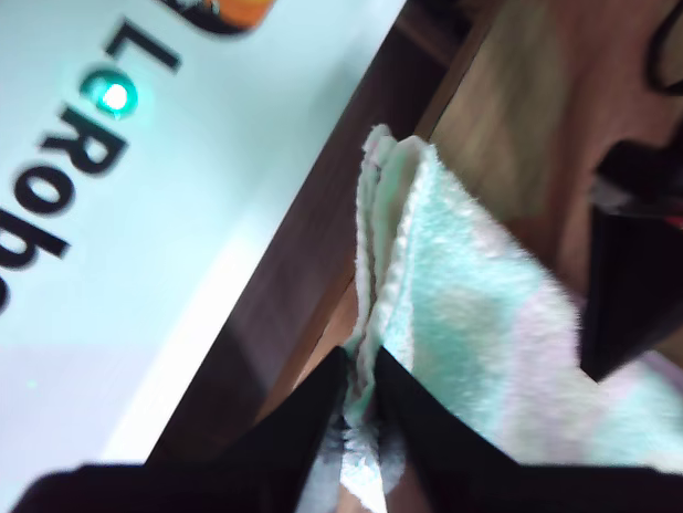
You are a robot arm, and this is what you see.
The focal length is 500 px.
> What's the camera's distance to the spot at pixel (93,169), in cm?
around 16.0 centimetres
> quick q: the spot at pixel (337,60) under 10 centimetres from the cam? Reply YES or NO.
NO
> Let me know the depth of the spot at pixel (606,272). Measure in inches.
around 7.5 inches
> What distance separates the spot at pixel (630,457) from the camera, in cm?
around 23.7 centimetres
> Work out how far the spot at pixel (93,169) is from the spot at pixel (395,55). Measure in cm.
around 12.2 centimetres
